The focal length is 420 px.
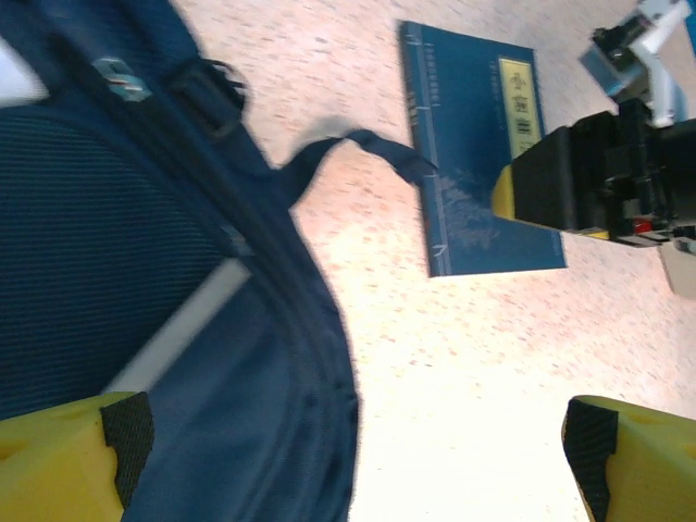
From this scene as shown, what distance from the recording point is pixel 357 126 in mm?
280

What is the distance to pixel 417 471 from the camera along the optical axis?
256 millimetres

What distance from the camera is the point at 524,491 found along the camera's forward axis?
288 millimetres

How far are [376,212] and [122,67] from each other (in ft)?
0.522

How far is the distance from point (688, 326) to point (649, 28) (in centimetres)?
30.4

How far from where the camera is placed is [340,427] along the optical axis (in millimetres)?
190

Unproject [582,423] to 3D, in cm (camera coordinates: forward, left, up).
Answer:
(8.6, -4.8, -3.3)

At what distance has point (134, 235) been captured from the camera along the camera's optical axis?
151 millimetres

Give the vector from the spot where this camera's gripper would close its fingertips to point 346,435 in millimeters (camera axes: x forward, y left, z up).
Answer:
(99, 2, -45)

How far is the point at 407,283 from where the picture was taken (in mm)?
276

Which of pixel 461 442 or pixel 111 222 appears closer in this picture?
pixel 111 222

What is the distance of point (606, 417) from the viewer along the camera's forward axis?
3.06 inches

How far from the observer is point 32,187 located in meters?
0.142

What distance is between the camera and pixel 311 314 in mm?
186

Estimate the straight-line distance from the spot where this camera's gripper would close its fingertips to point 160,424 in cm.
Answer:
8.3

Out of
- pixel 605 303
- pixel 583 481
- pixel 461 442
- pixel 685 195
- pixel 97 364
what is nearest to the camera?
pixel 583 481

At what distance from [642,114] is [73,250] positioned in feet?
0.869

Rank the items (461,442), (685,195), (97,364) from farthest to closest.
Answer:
(461,442) → (685,195) → (97,364)

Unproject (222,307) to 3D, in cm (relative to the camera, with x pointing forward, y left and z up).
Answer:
(15.6, 4.6, -1.7)

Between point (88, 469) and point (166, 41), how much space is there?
18.4 cm

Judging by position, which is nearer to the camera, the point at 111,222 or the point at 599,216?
the point at 111,222

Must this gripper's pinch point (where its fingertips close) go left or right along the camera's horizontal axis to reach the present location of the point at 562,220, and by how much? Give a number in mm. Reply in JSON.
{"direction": "right", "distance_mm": 119}

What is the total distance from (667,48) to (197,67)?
0.543 meters

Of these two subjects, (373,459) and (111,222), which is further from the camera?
(373,459)

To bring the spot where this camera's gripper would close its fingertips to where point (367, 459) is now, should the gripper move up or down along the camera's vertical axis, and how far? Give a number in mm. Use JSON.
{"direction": "down", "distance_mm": 81}

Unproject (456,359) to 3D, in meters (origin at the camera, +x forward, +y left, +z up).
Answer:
(0.283, -0.072, -0.066)

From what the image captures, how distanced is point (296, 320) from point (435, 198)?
156 mm
